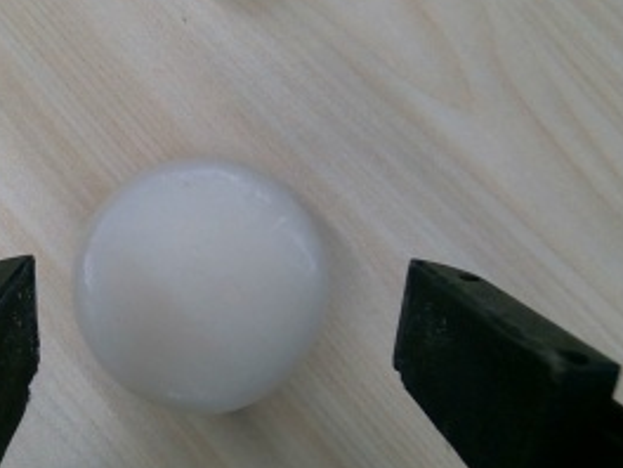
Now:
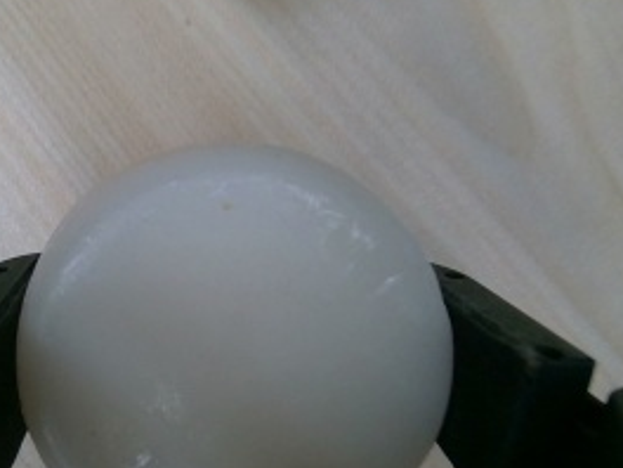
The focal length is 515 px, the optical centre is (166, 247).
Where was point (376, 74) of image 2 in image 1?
[339, 51]
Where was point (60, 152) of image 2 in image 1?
[83, 128]
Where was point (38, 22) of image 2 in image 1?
[61, 25]
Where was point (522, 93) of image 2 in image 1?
[457, 59]
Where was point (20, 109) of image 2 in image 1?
[47, 95]
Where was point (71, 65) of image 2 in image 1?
[90, 57]
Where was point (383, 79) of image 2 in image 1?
[345, 54]
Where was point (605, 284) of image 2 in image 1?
[548, 207]
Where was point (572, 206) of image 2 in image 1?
[511, 145]
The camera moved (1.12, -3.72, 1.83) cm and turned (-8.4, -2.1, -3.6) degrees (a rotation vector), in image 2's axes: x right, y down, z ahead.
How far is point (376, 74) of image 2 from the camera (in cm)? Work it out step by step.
Same point in image 1: (339, 51)
Lens distortion: small
With the camera's turn undone = (339, 51) rotated by (8.4, 2.1, 3.6) degrees = (389, -32)
Shift in y = -32 - 74 = -106 px
Pixels from centre = -32 - 247 = -279 px
Depth = (focal length * move down - pixels from centre * move ahead) / shift = (515 * (-3.72) - (-279) * 1.83) / (-106) = (-1915.8 - (-510.57)) / (-106) = -1405.23 / (-106) = 13.3 cm
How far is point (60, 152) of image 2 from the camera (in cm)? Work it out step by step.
Same point in image 1: (83, 128)
Lens distortion: small
With the camera's turn undone = (83, 128) rotated by (8.4, 2.1, 3.6) degrees = (109, 41)
Shift in y = 41 - 152 = -111 px
Pixels from centre = 41 - 247 = -206 px
Depth = (focal length * move down - pixels from centre * move ahead) / shift = (515 * (-3.72) - (-206) * 1.83) / (-111) = (-1915.8 - (-376.98)) / (-111) = -1538.82 / (-111) = 13.9 cm
